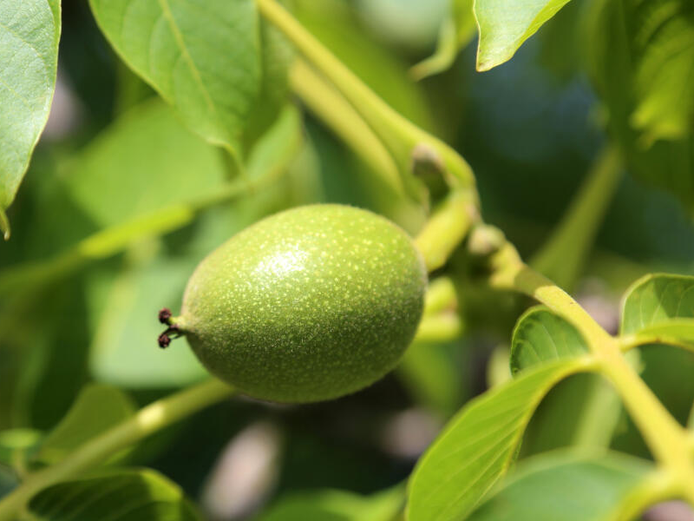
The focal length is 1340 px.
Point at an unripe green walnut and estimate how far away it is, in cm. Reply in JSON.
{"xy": [304, 303], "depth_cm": 20.4}
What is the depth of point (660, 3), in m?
0.220
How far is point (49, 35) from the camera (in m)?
0.189
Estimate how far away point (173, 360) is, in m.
0.286
